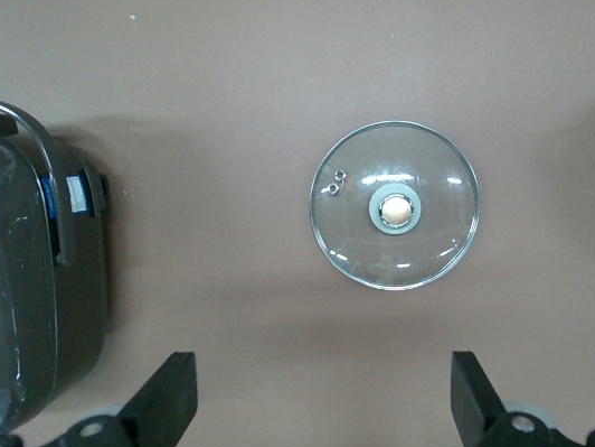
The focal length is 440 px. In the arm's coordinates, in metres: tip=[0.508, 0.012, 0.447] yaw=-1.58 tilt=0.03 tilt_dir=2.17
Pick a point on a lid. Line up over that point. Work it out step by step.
Lid: pixel (395, 189)
Where the gripper would land: (352, 208)
Gap right in the picture ≈ 0.060 m
Gap up in the picture ≈ 0.027 m
Picture right, in the arm's axes = (cos(yaw), sin(yaw)) = (cos(-1.58), sin(-1.58)) = (-0.009, -1.000)
Picture up, in the arm's axes = (-sin(yaw), cos(yaw)) = (1.000, -0.009)
Move = gap right · picture right + gap up · picture up = 0.060 · (-0.009, -1.000) + 0.027 · (1.000, -0.009) = (0.026, -0.060) m
Goal = tip + move = (0.508, 0.012) + (0.026, -0.060) = (0.534, -0.048) m
Distance to move = √(0.026² + (-0.060)²) = 0.065 m
Already lined up (within 0.02 m)? 0.065 ≥ 0.02, so no
